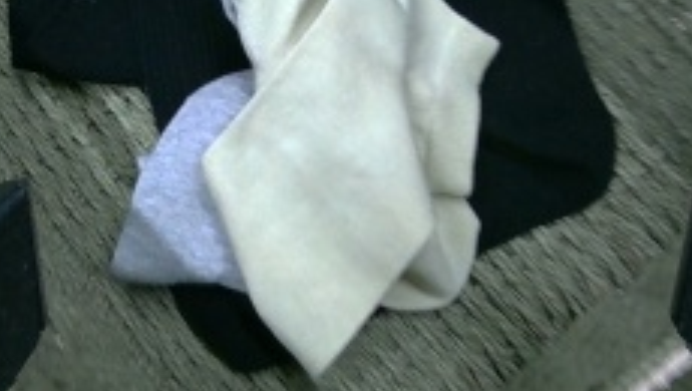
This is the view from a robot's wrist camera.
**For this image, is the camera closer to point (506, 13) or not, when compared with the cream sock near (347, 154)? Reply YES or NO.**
NO

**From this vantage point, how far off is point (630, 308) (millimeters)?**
231 mm

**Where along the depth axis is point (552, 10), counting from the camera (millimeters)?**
273 mm

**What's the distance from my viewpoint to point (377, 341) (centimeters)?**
25.9 cm

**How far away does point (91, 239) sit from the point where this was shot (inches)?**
10.4 in

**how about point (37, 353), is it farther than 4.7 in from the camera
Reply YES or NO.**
YES

